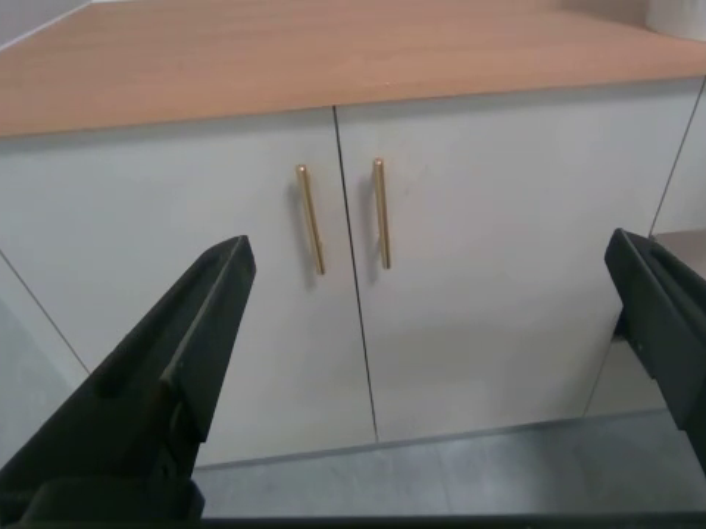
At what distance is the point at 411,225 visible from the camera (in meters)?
0.574

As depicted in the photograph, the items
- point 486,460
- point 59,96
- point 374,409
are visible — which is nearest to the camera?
point 59,96

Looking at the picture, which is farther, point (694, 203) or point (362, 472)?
point (362, 472)

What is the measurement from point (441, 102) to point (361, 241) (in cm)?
18.8

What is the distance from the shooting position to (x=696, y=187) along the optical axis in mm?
578

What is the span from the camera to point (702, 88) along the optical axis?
0.495 meters

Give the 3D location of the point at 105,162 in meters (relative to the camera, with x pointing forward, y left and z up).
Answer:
(0.492, 0.239, 0.099)

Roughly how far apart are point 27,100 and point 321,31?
12.95 inches

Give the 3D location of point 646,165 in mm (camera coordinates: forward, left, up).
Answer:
(550, -347, 118)

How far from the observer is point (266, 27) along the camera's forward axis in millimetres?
654

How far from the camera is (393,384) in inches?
30.63

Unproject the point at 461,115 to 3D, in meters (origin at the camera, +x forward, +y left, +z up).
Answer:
(0.489, -0.109, 0.152)

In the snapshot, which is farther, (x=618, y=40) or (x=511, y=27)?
(x=511, y=27)

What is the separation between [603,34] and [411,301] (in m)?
0.402

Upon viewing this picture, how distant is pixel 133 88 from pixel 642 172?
0.558 metres

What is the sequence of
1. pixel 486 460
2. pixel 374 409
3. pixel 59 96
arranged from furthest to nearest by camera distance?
1. pixel 486 460
2. pixel 374 409
3. pixel 59 96

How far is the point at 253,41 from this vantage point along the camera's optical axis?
59.0 centimetres

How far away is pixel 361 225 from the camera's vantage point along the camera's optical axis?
1.865 feet

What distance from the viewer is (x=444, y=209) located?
564 mm

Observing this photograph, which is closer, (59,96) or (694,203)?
(59,96)

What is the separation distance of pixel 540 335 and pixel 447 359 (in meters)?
0.148

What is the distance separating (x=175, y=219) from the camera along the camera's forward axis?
54.1 cm

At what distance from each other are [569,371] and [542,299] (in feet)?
0.670
